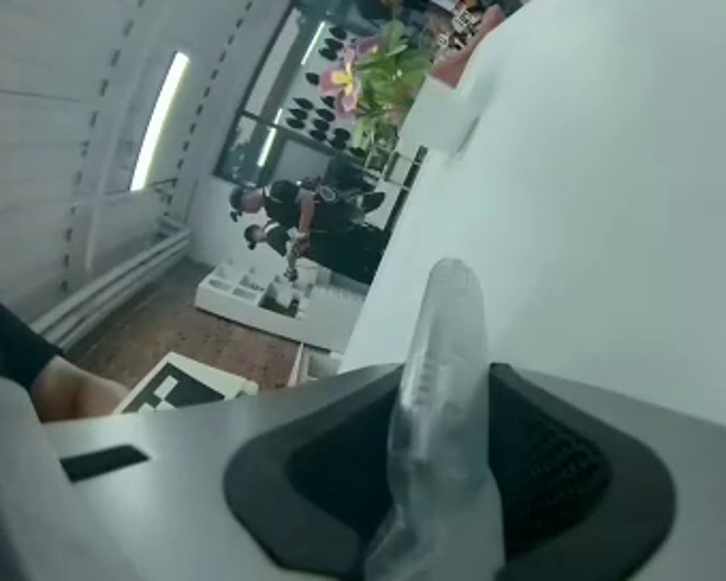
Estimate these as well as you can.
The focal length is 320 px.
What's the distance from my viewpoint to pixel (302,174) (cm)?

Looking through the camera, pixel (302,174) is about 447.1 cm away.

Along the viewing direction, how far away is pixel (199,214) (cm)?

The z-distance from the camera to pixel (199,214) is 433.7 cm.

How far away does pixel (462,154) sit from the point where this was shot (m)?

In this image, the depth of pixel (462,154) is roughly 0.291 m.

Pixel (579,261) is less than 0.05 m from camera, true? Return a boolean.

false

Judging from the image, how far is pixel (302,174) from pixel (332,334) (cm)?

The distance separating pixel (302,174) and pixel (332,334) is roughly 232.0 cm.

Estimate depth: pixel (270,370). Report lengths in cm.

Seen from the camera, pixel (270,370) lies at a depth of 317.6 cm.

